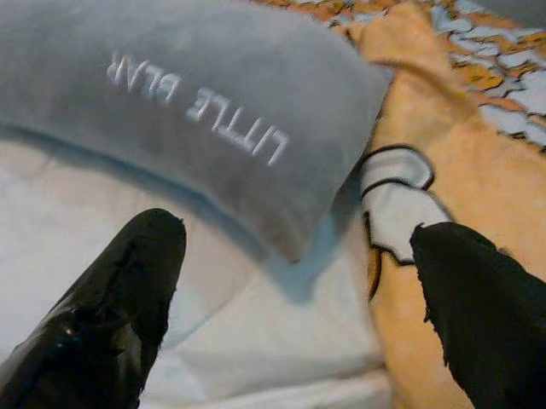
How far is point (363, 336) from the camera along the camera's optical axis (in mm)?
235

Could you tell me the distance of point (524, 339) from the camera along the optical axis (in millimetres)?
61

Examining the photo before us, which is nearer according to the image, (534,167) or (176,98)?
(176,98)

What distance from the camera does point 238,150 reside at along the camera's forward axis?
0.234 metres

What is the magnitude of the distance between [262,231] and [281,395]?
0.357 feet

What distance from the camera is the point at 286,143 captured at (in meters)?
0.233

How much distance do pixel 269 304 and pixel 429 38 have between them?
1.033 ft

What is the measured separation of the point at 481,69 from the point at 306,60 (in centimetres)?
49.1

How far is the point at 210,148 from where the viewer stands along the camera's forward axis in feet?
0.797

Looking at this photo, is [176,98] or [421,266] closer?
[421,266]

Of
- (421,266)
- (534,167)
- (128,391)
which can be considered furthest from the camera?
(534,167)

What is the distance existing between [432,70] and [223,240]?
0.269m

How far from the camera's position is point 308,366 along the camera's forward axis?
0.229 m

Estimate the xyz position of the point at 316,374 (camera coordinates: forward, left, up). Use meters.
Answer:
(0.227, -0.028, -0.115)

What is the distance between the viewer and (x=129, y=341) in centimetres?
6.4

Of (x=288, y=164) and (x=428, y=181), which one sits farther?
(x=428, y=181)

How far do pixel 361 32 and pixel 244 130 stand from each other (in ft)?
1.006

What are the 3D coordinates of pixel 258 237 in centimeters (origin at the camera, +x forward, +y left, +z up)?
(25.2, 1.2, -2.6)

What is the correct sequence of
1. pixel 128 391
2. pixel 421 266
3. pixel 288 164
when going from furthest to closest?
pixel 288 164 → pixel 421 266 → pixel 128 391

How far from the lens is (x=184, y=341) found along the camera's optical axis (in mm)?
238

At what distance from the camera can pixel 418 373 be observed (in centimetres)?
21.0

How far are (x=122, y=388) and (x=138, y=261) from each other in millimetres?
24

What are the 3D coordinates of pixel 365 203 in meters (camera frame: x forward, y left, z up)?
(0.292, -0.078, -0.002)
